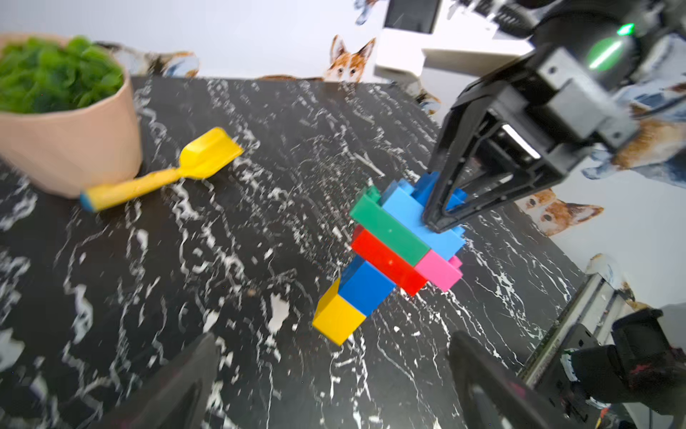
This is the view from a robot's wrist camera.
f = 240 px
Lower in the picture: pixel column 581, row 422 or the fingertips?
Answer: In the picture, pixel column 581, row 422 appears lower than the fingertips.
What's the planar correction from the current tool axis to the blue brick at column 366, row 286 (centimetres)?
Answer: It's 2.5 centimetres right and 5.4 centimetres down in the gripper's frame.
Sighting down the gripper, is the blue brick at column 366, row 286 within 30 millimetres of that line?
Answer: no
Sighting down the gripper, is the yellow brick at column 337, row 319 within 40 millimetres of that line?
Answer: no
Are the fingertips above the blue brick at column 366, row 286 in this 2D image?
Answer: No.
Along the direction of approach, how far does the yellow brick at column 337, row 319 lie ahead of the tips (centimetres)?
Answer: About 8.8 centimetres.
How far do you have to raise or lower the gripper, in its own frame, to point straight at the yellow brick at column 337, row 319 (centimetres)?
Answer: You'd move 9.3 centimetres down.
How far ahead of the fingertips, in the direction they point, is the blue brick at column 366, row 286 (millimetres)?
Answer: Close to 88 millimetres.
